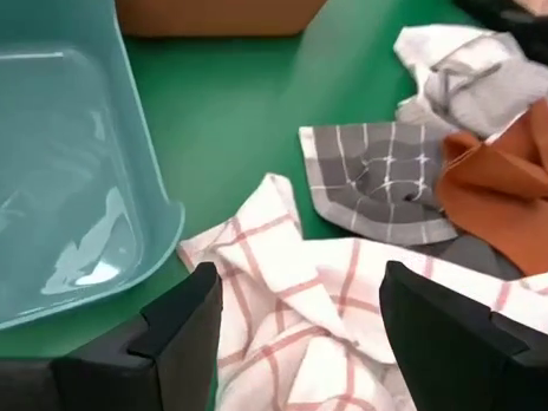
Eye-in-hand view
The distance from the camera to the rust-orange towel seen at (x=519, y=195) comes out to 34.7 centimetres.
Relative to the end effector, the rust-orange towel seen at (x=519, y=195) falls on the right.
